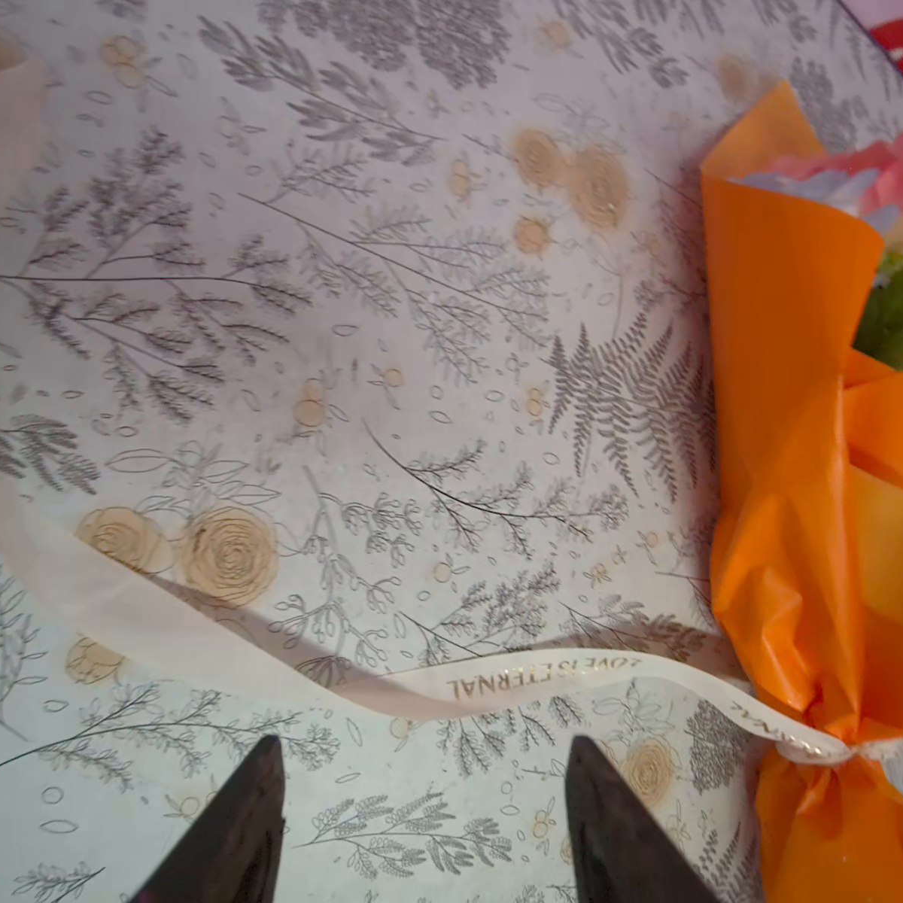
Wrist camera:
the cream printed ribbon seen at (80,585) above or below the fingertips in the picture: Above
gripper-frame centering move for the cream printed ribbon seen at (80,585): Left by 5.0 inches; down by 1.2 inches
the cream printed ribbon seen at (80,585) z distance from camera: 7.4 inches
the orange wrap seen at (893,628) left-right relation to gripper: Right
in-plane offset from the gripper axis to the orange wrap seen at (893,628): Right by 8.9 inches; down by 3.3 inches
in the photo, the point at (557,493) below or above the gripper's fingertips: Above
